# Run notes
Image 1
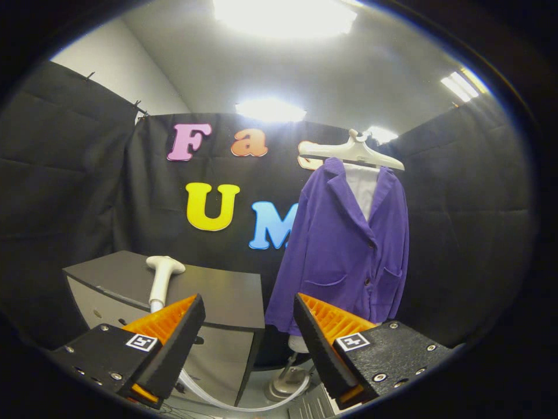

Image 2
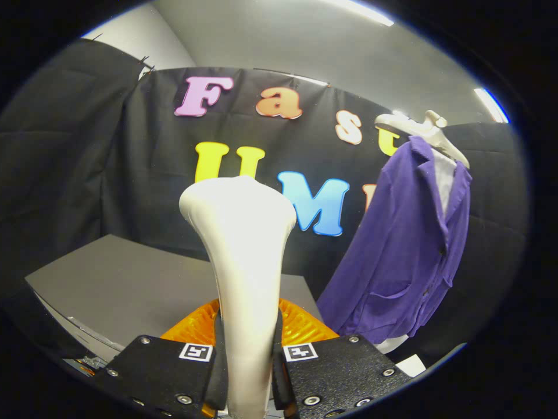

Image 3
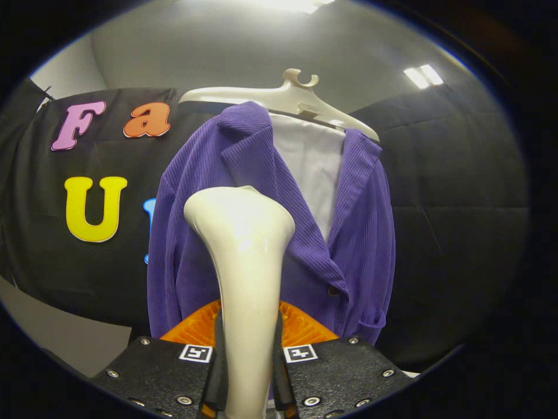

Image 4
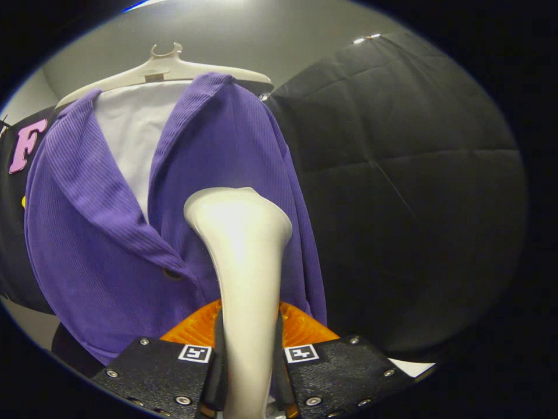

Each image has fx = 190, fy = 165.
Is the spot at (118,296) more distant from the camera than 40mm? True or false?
True

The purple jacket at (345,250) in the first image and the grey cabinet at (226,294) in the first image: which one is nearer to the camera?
The closer one is the grey cabinet.

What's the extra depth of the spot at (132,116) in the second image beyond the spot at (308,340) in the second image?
Something like 549mm.

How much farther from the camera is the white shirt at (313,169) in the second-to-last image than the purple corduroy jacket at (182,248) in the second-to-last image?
Approximately 84mm.

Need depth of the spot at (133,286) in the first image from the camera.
The spot at (133,286) in the first image sits about 308mm away.

